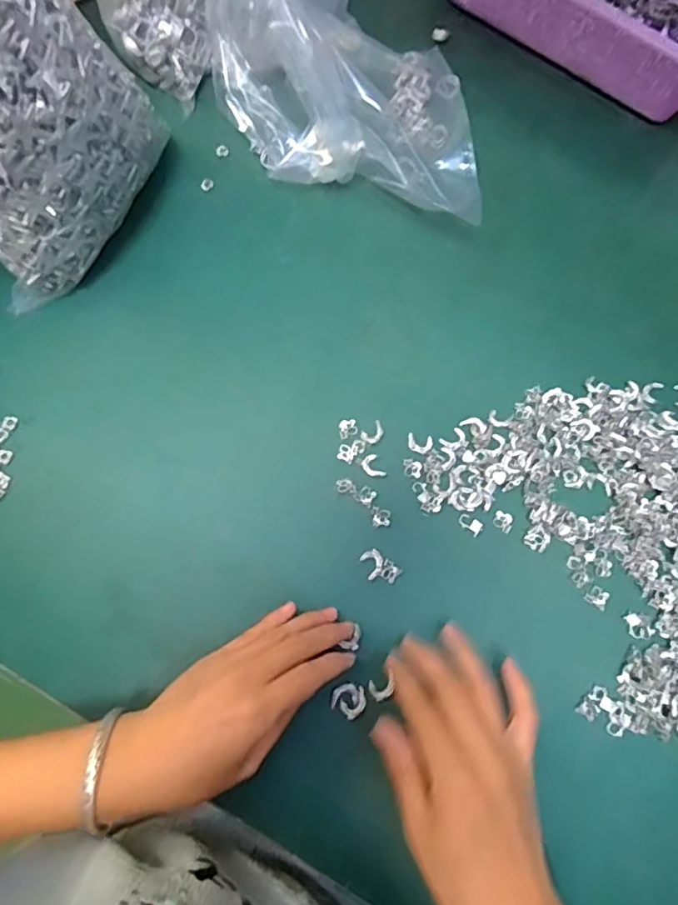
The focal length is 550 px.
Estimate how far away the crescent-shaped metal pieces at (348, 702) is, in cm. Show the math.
Edge pixels: (349, 682), (349, 721)
Real size ≈ 2.5 cm
Size in the image = 721 - 682 = 39 px
Depth = focal length · real size / size in the image = 550 · 2.5 / 39 = 35.3 cm
